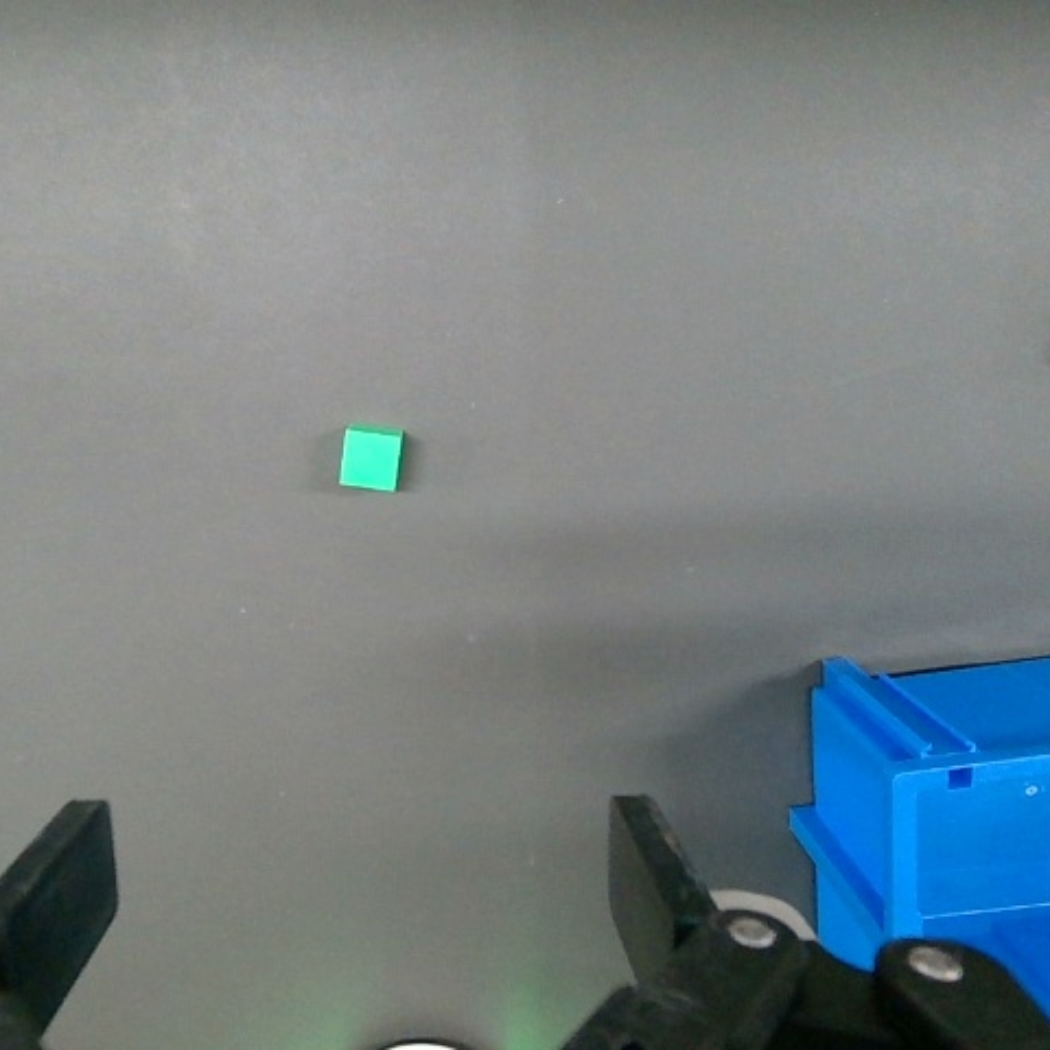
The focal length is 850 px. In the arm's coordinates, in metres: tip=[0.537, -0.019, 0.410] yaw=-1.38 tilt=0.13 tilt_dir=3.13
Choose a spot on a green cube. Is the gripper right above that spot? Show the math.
Green cube: pixel (370, 447)
Going straight down, the gripper lands at: (417, 495)
Offset right in the image ≈ -0.030 m
Offset up in the image ≈ 0.034 m
Image right, in the arm's axes = (cos(yaw), sin(yaw)) = (cos(-1.38), sin(-1.38)) = (0.190, -0.982)
Image up, in the arm's axes = (-sin(yaw), cos(yaw)) = (0.982, 0.190)
Move = offset right × image right + offset up × image up = -0.030 × (0.190, -0.982) + 0.034 × (0.982, 0.190) = (0.028, 0.036) m
Target = tip + move = (0.537, -0.019) + (0.028, 0.036) = (0.565, 0.017) m
Length of the move = √(0.028² + 0.036²) = 0.046 m
Lined up (within 0.02 m)? 0.046 ≥ 0.02, so no
